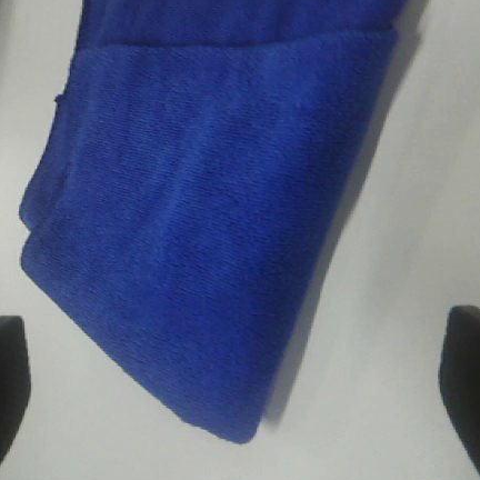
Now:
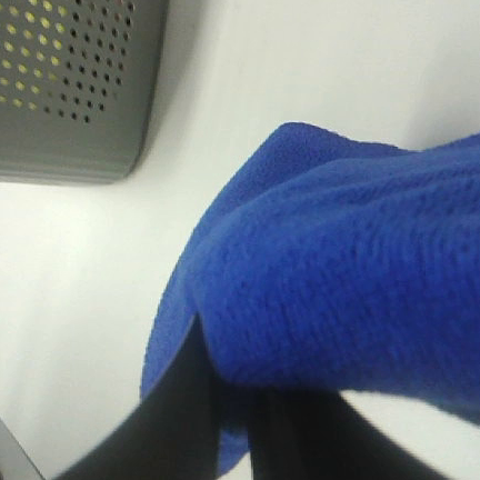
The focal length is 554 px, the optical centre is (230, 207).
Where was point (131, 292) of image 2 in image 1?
out of view
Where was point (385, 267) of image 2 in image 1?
moved
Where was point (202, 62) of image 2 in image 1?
out of view
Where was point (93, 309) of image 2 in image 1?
out of view
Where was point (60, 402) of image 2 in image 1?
out of view
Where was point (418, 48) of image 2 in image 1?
out of view
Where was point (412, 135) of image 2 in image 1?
out of view
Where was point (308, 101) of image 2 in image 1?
out of view
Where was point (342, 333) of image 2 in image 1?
moved
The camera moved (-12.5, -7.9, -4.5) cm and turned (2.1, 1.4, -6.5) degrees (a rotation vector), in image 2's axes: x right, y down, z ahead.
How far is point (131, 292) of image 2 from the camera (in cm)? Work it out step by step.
Same point in image 1: out of view, so can't triangulate
Depth ≈ 42.0 cm
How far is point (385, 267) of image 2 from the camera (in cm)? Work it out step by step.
Same point in image 1: it moved, so can't triangulate
Depth ≈ 7.9 cm
